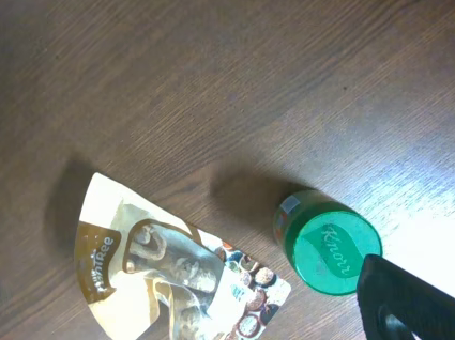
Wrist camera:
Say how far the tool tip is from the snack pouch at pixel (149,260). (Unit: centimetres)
~23.1 cm
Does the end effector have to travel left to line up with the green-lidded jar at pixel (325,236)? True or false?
false
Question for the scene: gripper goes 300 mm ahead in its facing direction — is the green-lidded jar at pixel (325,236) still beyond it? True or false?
false
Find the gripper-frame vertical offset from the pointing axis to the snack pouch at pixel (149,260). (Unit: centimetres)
15.3 cm down
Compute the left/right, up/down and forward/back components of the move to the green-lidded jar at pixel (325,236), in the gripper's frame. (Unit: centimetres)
10.6 cm right, 9.5 cm down, 13.3 cm forward
